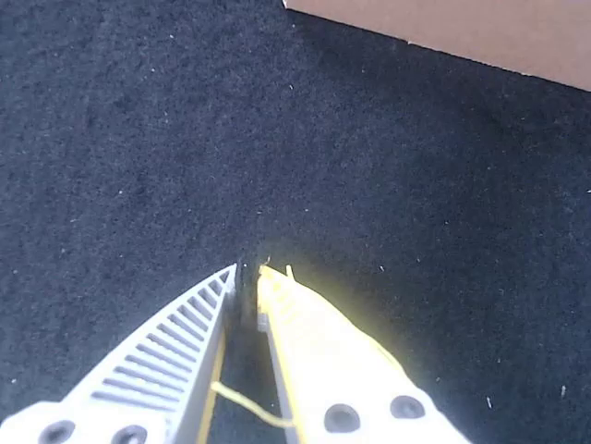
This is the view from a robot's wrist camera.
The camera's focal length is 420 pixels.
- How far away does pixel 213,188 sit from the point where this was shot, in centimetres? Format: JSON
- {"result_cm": 15.0}
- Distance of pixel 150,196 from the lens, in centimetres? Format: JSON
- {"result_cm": 14.7}
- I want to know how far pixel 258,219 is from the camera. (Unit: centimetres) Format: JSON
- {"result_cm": 14.9}
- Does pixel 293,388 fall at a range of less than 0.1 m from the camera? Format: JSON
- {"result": true}
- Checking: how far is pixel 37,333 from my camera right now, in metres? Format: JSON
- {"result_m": 0.136}
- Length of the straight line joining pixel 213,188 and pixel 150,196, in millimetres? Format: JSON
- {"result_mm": 22}
